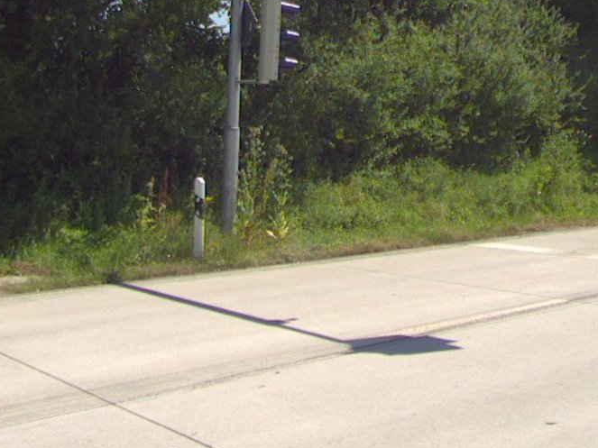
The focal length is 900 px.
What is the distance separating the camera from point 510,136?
22.0m

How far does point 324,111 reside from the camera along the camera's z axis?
56.6 feet

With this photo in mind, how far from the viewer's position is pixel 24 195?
13.2 metres

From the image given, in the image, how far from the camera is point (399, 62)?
17.4 metres

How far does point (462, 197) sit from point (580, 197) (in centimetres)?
439

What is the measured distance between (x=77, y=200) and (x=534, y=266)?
22.0 ft

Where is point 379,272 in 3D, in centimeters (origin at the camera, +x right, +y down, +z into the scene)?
(92, 52, 1040)

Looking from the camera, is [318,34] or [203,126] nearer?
[203,126]

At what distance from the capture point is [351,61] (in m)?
17.3

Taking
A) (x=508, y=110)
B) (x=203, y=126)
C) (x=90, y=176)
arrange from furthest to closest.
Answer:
(x=508, y=110), (x=203, y=126), (x=90, y=176)

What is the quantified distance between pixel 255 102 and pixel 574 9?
15974 mm

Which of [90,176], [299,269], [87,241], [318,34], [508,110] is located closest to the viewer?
[299,269]

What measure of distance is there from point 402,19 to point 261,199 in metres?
6.80

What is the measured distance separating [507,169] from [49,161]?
1092cm

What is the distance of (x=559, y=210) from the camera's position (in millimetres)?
19308

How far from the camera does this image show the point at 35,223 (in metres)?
12.4

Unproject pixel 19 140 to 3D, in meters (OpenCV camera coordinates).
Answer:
(-4.17, -1.21, 13.22)

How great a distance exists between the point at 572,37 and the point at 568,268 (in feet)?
49.2

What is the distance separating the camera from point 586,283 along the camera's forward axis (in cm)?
958

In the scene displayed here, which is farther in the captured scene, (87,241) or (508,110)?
(508,110)

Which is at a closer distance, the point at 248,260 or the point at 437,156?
the point at 248,260

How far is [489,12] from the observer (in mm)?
22778

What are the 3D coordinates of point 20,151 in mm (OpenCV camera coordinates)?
(-4103, -1024, 13064)
